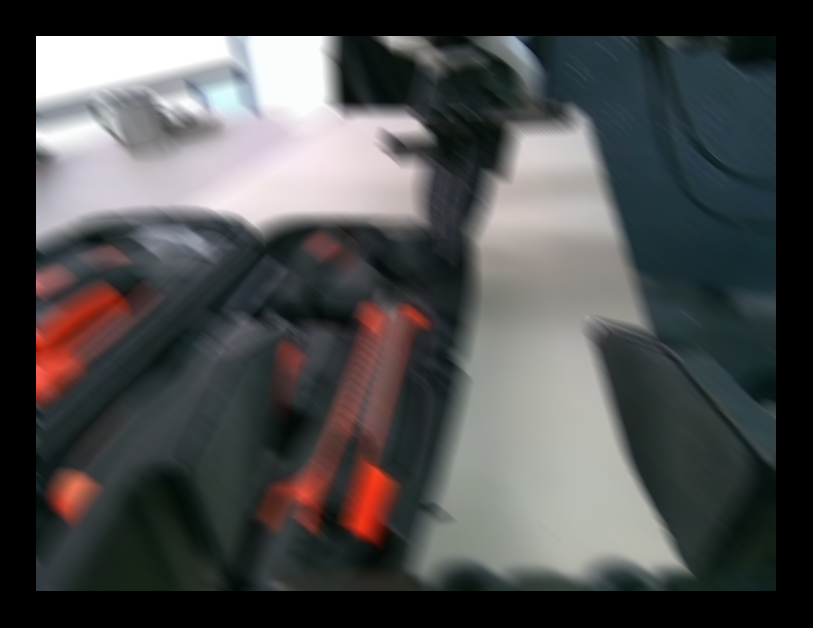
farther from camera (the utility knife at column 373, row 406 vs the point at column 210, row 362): the utility knife at column 373, row 406
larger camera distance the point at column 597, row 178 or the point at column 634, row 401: the point at column 597, row 178
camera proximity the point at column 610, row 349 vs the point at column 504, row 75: the point at column 610, row 349
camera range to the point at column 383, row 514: 5.5 inches
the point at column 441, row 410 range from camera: 6.7 inches
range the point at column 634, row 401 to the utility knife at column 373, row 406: 4.5 inches
